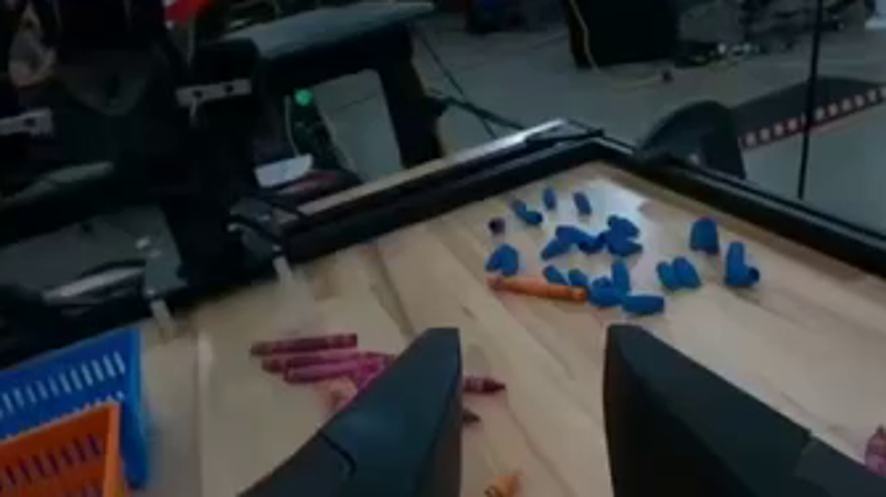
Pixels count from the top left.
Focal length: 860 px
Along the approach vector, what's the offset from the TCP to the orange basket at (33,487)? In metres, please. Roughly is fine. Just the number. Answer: 0.27
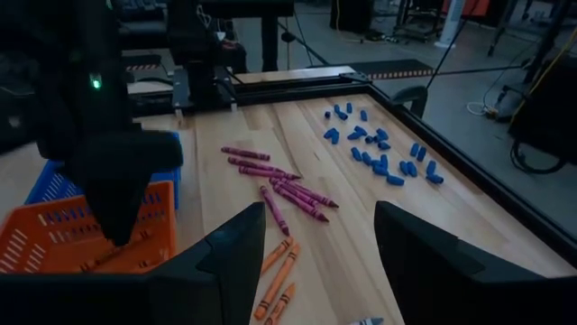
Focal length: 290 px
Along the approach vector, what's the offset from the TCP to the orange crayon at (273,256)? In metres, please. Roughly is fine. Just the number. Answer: 0.17
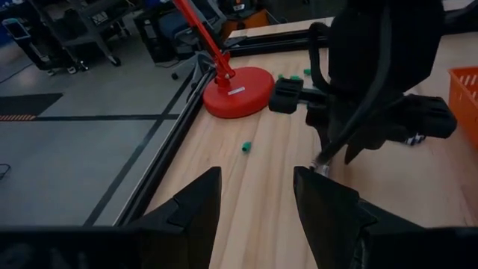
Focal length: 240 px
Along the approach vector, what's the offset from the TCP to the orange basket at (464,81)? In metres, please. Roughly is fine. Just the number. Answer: 0.24
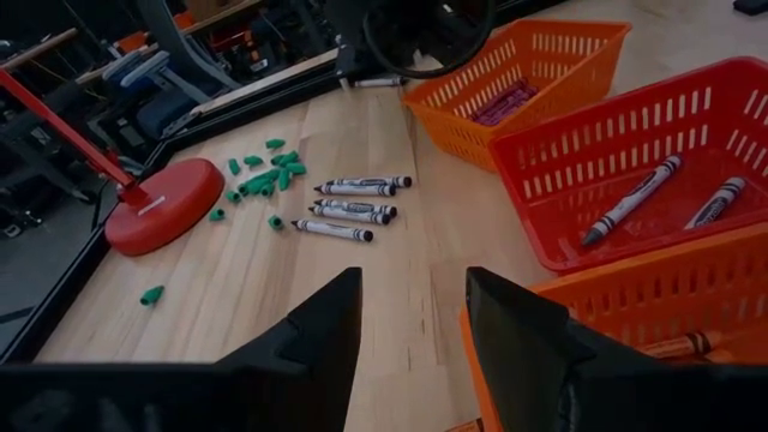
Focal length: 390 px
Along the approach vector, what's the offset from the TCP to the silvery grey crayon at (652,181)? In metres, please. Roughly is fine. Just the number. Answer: 0.14
